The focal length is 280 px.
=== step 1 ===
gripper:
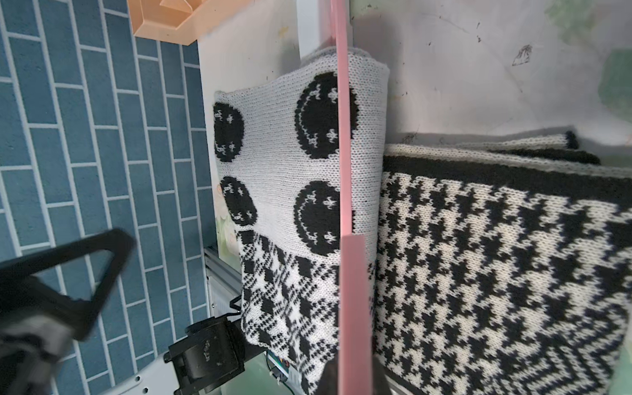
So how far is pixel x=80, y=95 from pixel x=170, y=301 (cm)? 42.4 centimetres.
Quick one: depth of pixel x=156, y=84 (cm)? 61.6 centimetres.
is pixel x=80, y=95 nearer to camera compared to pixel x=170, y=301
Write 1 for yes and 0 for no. 1
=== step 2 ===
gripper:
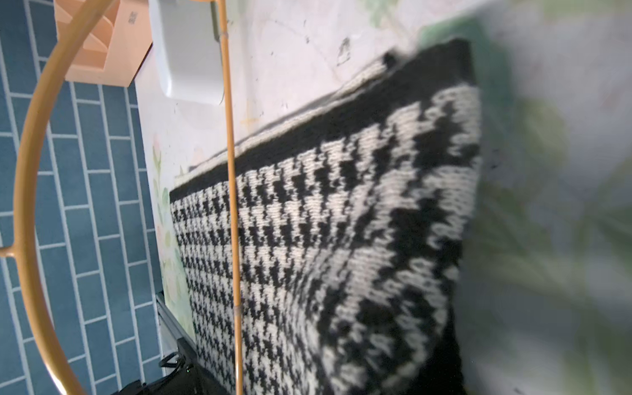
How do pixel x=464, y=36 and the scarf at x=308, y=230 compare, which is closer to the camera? Pixel x=464, y=36.
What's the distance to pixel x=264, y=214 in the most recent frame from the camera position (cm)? 21.0 centimetres.
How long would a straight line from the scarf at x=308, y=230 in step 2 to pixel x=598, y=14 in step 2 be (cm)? 14.0 centimetres.
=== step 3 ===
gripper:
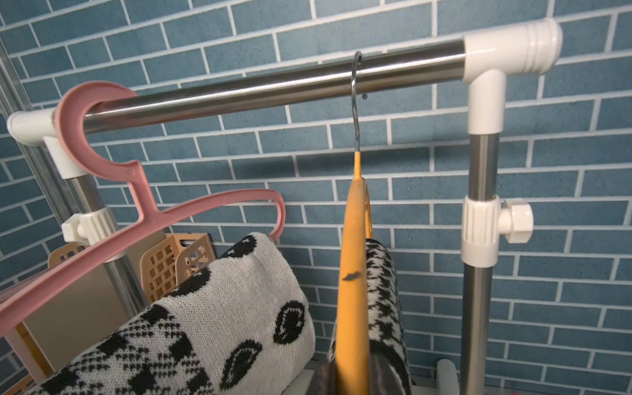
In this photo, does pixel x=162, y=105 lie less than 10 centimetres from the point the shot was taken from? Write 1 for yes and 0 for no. 0
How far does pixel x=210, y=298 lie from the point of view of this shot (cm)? 32.0 centimetres.
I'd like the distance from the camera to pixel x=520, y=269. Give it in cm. 40.1 centimetres.
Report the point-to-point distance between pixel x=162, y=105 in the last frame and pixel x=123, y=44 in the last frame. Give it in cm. 36.6 centimetres.
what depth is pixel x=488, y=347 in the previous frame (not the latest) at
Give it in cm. 10.1 centimetres.
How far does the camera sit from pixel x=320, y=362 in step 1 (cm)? 26.7 centimetres.
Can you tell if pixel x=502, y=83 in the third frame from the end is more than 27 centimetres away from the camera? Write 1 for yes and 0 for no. 0
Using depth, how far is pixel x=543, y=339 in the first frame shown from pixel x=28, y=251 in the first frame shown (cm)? 73.2 centimetres.
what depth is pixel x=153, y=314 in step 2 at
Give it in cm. 68.1 centimetres.
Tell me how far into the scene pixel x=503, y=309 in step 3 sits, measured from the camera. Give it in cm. 43.1 centimetres.
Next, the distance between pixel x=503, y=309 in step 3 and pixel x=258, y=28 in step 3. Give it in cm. 55.1 centimetres.
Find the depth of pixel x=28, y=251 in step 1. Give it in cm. 53.4 centimetres.
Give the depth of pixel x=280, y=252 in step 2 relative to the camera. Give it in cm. 19.4 centimetres.
